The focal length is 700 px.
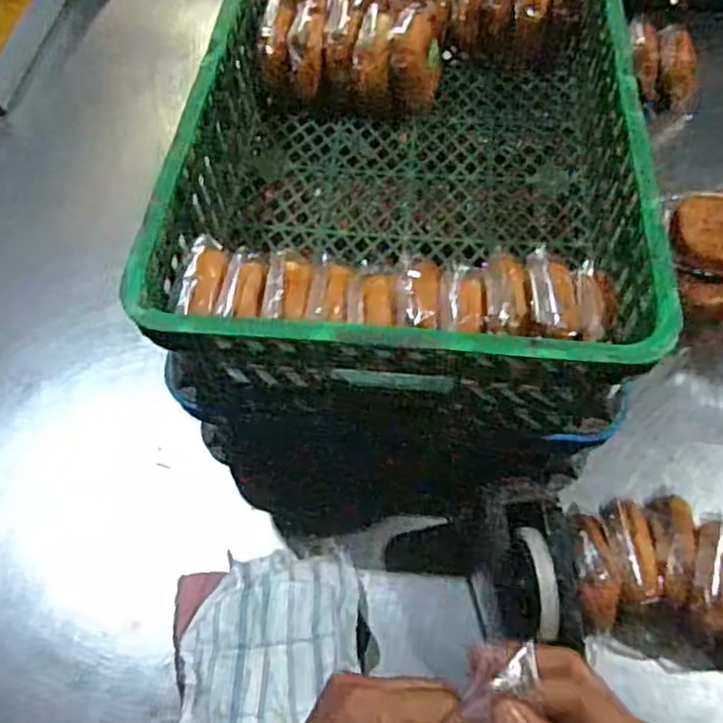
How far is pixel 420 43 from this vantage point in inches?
29.27

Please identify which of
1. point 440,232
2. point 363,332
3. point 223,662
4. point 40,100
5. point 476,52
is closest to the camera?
point 363,332

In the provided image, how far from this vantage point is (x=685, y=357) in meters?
0.769

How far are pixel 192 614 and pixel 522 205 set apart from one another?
513 millimetres

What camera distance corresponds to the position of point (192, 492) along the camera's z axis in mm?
722

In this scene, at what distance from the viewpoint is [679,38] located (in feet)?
3.016

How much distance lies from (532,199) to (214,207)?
12.88 inches

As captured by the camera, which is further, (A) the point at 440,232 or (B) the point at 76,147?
(B) the point at 76,147

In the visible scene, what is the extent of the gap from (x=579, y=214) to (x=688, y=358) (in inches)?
8.39

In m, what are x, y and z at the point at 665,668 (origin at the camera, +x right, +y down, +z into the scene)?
(0.266, 0.266, 0.626)

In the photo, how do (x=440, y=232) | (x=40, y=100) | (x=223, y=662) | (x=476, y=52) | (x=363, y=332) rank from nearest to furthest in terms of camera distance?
(x=363, y=332), (x=223, y=662), (x=440, y=232), (x=476, y=52), (x=40, y=100)

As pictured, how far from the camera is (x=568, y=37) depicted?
0.792 meters

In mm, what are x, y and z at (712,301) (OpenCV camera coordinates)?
(389, -68, 764)

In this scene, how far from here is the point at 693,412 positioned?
75.3cm

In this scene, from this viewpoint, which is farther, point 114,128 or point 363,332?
point 114,128

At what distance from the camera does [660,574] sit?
1.935 ft

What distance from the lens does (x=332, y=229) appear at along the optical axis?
72.0cm

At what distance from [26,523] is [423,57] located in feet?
2.070

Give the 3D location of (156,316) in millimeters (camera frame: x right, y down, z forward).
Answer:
(-152, -35, 521)

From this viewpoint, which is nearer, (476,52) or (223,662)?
(223,662)

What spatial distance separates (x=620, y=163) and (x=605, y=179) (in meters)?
0.039

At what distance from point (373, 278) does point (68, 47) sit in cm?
76.2

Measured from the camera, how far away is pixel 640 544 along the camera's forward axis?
0.597 m
